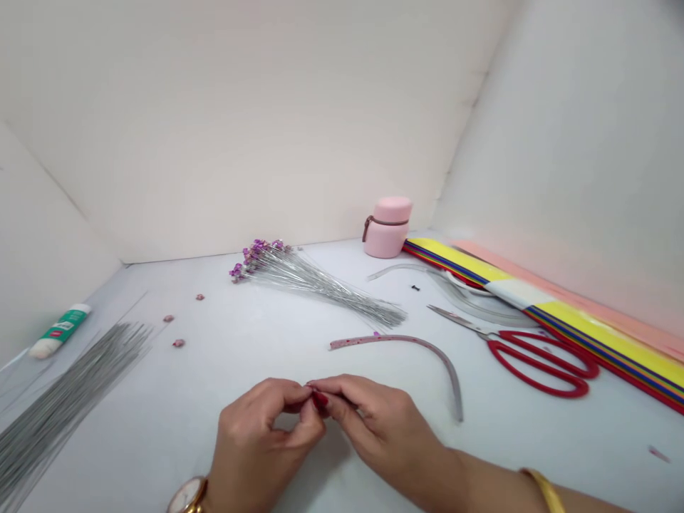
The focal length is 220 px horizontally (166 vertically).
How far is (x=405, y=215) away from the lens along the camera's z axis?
1.603ft

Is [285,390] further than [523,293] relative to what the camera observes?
No

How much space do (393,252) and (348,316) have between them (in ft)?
0.82

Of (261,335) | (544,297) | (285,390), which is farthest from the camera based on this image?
(544,297)

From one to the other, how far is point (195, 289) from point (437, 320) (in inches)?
16.64

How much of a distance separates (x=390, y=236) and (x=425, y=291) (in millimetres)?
163

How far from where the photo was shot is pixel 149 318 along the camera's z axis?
29.9cm

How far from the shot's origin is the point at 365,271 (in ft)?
1.58

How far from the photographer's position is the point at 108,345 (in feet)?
0.81

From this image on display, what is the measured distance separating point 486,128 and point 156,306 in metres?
0.78

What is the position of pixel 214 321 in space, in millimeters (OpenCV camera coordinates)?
(-200, 140, 315)

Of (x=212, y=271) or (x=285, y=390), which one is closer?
(x=285, y=390)

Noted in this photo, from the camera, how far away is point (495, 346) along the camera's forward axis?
0.35 meters

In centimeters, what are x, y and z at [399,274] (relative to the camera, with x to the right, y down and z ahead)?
(10.4, 4.6, 48.3)

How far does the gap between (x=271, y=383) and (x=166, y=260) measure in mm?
484

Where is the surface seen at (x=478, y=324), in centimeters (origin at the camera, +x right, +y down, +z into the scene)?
(18.6, 12.9, 38.4)

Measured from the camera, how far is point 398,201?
470mm

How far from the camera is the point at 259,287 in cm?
40.2

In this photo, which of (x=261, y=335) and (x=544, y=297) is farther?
(x=544, y=297)

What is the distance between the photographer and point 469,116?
53.6cm

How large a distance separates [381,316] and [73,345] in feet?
1.56

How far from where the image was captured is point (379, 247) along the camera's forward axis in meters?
0.53

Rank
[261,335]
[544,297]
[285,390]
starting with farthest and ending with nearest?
[544,297] > [261,335] > [285,390]
